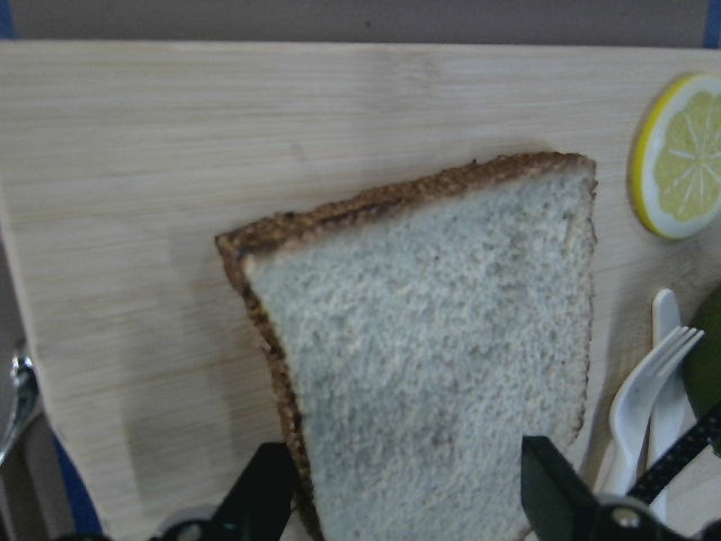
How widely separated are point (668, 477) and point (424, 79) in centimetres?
17.5

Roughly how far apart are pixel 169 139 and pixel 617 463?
214 millimetres

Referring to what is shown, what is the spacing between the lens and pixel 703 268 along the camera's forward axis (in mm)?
217

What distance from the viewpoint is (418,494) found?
0.146 m

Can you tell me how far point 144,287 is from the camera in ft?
0.388

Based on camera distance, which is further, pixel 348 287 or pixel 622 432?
pixel 622 432

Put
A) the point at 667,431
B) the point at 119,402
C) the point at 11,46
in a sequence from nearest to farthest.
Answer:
the point at 11,46, the point at 119,402, the point at 667,431

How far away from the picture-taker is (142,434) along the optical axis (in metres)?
0.127

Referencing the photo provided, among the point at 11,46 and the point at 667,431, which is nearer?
the point at 11,46

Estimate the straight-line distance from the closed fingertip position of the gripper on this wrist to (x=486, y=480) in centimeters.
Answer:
2.7

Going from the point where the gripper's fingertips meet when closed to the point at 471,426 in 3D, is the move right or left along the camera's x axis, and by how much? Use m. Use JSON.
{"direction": "right", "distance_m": 0.019}

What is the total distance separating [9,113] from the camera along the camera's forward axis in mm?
100

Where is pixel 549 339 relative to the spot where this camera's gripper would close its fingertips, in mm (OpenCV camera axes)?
(45, -36, 0)

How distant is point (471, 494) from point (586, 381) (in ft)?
0.189

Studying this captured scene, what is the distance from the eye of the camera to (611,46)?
0.164 meters

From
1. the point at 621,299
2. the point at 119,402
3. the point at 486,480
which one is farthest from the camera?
the point at 621,299

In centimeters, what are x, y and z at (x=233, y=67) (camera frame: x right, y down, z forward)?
(-2.8, -4.5, 11.5)

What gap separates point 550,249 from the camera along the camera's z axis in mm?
148

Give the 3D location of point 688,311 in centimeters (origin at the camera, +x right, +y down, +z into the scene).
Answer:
(13.6, 1.7, 21.8)

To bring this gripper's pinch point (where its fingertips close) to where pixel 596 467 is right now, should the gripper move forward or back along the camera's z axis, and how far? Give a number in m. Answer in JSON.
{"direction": "forward", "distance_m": 0.059}

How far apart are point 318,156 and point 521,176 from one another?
0.053m

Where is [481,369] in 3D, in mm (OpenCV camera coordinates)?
(33, 27, 146)

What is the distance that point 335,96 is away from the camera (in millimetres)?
127

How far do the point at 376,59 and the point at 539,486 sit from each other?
11.6 centimetres

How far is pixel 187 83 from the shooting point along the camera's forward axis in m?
0.112

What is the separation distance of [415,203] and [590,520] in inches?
3.05

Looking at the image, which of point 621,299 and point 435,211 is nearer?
point 435,211
